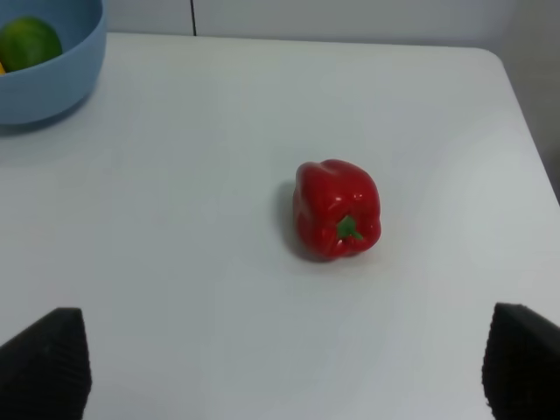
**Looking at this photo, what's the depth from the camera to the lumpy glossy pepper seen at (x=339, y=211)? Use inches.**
16.7 inches

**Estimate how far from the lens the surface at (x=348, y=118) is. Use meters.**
0.578 meters

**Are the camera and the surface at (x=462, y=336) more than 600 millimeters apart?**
No

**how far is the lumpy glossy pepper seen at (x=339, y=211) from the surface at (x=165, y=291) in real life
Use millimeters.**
156 millimeters

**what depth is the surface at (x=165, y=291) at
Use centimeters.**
43.4 centimeters

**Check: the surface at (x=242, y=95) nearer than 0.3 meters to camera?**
No

